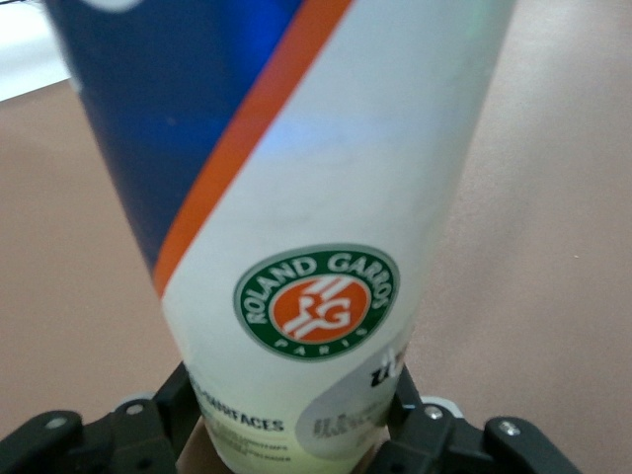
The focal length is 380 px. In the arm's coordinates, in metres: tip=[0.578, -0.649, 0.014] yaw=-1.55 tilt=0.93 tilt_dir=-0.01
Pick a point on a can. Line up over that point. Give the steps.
Can: pixel (283, 138)
Spot straight below the gripper: (295, 399)
Gap right in the picture ≈ 0.002 m
Gap up in the picture ≈ -0.034 m, ignoring height (the point only appears above the landing spot because of the viewpoint)
Picture right, in the arm's axes = (cos(yaw), sin(yaw)) = (cos(-1.55), sin(-1.55)) = (0.021, -1.000)
Picture up, in the arm's axes = (-sin(yaw), cos(yaw)) = (1.000, 0.021)
Move = gap right × picture right + gap up × picture up = 0.002 × (0.021, -1.000) + (-0.034) × (1.000, 0.021) = (-0.034, -0.003) m
Target = tip + move = (0.578, -0.649) + (-0.034, -0.003) = (0.544, -0.652) m
Distance to move = √((-0.034)² + (-0.003)²) = 0.034 m
Already lined up (within 0.02 m)? 0.034 ≥ 0.02, so no
